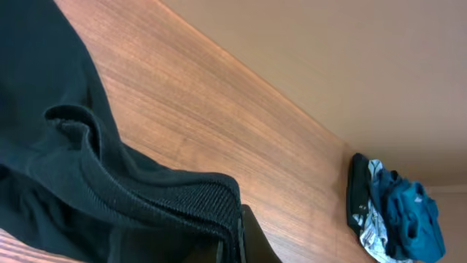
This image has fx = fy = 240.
sensor-to-black fabric at (x=359, y=179) distance: 0.716 m
the black fabric at (x=359, y=179) len: 0.244 m
